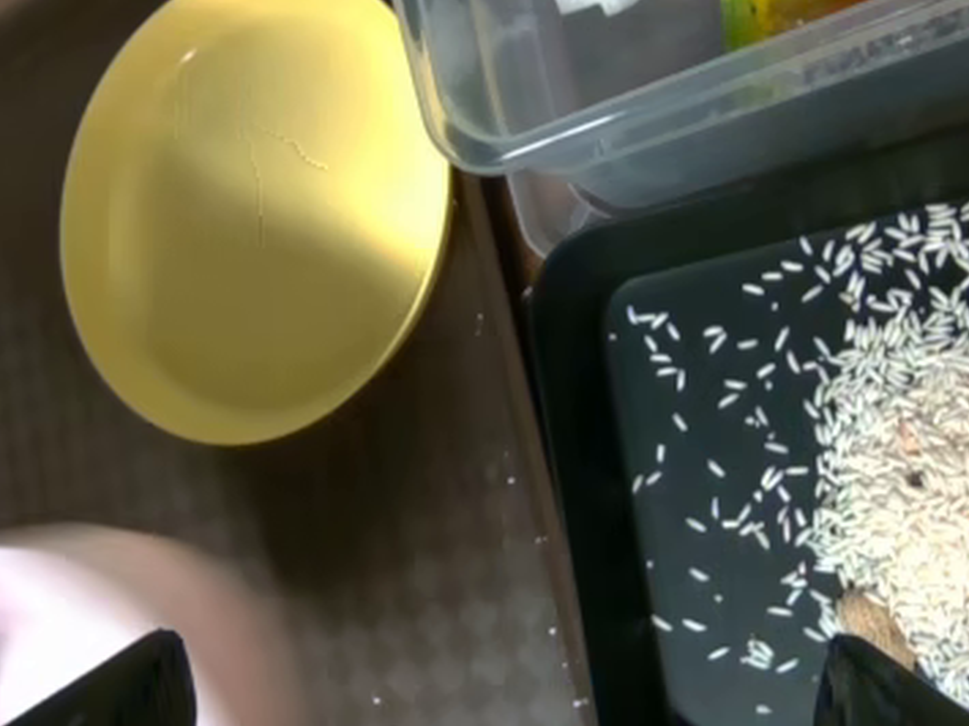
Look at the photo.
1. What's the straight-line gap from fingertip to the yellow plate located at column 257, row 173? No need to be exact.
30 centimeters
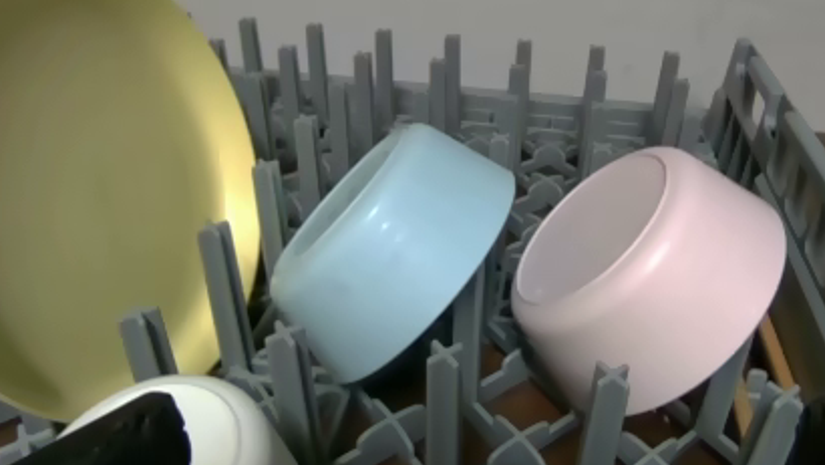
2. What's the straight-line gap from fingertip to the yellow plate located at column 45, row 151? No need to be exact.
23 centimeters
